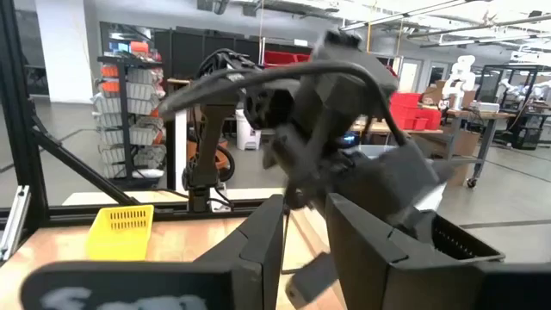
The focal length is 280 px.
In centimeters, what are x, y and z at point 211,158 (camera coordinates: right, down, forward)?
(-15.4, 0.3, 65.6)

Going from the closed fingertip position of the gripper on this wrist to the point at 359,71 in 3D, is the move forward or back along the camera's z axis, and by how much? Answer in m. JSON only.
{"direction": "forward", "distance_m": 0.081}

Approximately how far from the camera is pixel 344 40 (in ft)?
0.76

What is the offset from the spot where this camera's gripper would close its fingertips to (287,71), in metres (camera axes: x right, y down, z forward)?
(-0.003, -0.076, 0.079)

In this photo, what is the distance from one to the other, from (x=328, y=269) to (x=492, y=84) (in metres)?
5.94

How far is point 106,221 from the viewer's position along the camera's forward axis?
0.61 metres

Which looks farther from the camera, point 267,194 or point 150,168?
point 150,168

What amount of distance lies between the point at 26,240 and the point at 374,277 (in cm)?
77.5

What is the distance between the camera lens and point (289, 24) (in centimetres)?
491.4

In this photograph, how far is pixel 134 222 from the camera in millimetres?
646

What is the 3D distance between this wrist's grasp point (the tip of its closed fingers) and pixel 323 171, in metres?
0.12

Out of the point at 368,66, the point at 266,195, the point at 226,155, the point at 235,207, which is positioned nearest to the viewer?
the point at 368,66

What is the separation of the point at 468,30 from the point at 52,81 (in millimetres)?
7380

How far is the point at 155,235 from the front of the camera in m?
0.64

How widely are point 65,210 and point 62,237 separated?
0.09 meters

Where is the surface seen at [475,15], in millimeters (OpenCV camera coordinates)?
(3259, -2316, 4500)

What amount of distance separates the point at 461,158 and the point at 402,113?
1025 millimetres

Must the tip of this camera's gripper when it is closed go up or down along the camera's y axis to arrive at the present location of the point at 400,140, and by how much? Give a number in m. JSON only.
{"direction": "up", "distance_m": 0.030}

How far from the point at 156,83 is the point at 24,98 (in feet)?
7.45

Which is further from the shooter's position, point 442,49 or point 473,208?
point 442,49

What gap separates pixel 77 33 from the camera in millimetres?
4599

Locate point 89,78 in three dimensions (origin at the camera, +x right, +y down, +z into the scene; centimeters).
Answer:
(-326.8, -136.2, 482.1)

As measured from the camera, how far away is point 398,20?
15.928 ft

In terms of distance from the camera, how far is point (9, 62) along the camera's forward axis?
0.52m

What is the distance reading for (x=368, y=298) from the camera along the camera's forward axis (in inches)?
2.66

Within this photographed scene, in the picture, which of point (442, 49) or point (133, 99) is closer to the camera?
point (133, 99)

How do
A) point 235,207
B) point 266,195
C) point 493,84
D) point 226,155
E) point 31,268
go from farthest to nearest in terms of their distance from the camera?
1. point 493,84
2. point 226,155
3. point 266,195
4. point 235,207
5. point 31,268
